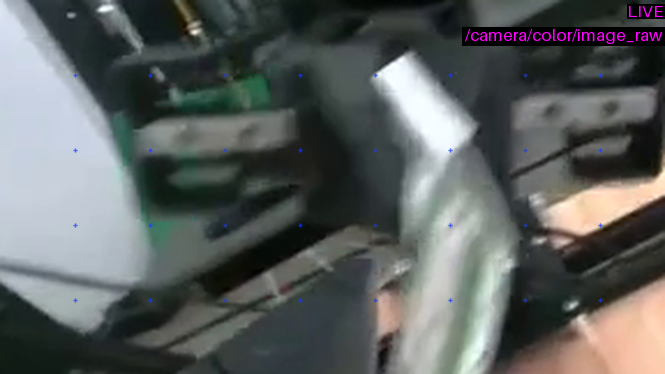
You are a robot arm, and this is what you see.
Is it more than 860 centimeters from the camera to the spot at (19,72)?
No.
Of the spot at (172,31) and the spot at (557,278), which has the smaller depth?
The spot at (557,278).
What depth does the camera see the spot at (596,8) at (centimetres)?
82.6 centimeters.
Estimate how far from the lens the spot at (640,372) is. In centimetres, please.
44.9 centimeters.
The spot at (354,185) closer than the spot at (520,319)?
Yes.
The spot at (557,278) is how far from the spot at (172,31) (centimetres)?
330.7 centimeters.
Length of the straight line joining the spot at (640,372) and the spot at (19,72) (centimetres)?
347.4 centimeters.
